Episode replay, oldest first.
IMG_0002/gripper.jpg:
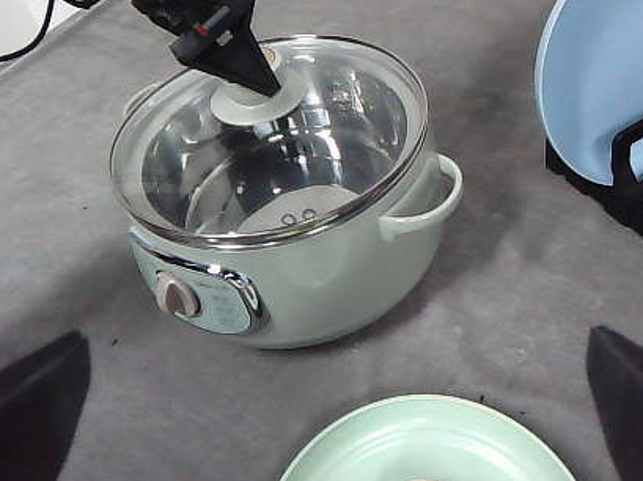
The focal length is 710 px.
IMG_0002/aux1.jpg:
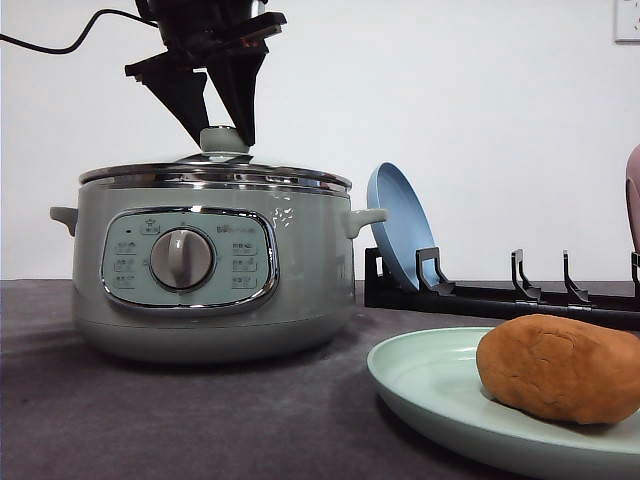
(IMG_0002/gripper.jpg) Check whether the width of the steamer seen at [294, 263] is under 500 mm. yes
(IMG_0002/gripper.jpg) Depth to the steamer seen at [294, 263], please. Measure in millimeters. 461 mm
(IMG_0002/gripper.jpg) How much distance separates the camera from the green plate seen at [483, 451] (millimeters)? 460 mm
